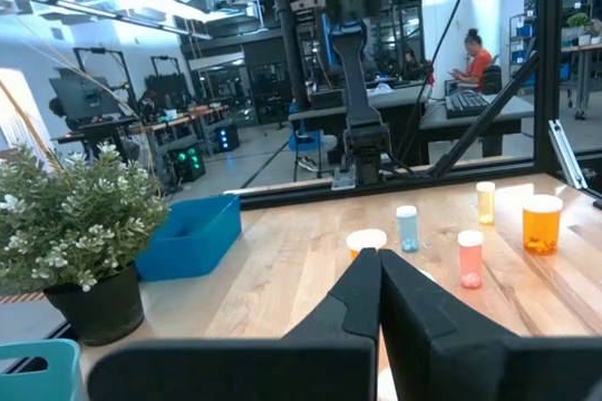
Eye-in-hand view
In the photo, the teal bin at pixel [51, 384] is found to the left of the gripper.
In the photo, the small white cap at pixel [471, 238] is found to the right of the gripper.
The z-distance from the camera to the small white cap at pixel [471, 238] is three hundred eighty-six millimetres.
